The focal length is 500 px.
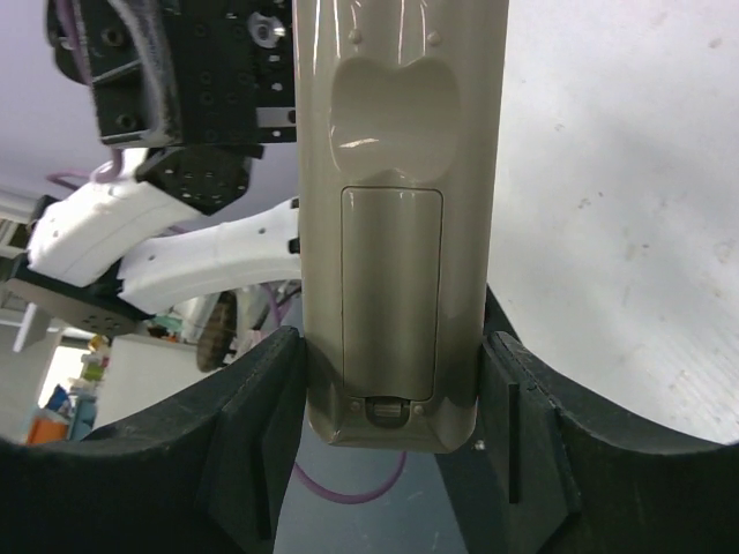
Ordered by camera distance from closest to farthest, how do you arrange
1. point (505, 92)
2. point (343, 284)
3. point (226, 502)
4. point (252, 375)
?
point (226, 502) → point (252, 375) → point (343, 284) → point (505, 92)

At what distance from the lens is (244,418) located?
9.1cm

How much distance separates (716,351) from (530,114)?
27.5 centimetres

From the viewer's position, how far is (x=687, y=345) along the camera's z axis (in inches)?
10.88

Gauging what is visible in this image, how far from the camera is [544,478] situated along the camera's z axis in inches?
3.32

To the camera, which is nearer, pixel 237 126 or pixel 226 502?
pixel 226 502

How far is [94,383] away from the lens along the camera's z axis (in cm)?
294.1

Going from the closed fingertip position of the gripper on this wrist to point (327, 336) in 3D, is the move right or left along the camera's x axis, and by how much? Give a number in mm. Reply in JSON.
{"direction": "left", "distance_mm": 18}

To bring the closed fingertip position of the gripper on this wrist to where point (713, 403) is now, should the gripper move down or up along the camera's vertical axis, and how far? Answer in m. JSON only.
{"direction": "down", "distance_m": 0.050}

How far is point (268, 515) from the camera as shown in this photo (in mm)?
108

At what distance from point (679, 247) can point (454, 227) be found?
0.24m

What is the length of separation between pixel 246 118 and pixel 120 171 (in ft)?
0.67

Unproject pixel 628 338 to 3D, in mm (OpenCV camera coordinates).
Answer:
(166, 40, 310)

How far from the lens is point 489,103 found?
0.12m

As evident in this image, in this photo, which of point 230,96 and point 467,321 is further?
point 230,96

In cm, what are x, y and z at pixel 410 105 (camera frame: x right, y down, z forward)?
(1.0, -4.0, 11.6)

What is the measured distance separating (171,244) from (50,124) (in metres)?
0.33

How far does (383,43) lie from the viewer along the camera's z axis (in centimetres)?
11.3

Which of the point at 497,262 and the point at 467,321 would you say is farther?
the point at 497,262

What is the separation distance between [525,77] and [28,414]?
352.0 cm

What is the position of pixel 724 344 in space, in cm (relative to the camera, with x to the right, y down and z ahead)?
(19.3, 3.7, 25.9)

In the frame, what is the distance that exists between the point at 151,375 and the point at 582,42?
277.7cm

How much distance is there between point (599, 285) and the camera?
0.34 metres

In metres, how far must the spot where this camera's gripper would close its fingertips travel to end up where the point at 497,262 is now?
0.31

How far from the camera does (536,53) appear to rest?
46.9 cm

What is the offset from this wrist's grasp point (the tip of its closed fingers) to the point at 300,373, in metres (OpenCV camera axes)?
(-0.026, 0.008, -0.010)

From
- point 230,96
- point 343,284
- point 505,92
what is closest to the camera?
point 343,284
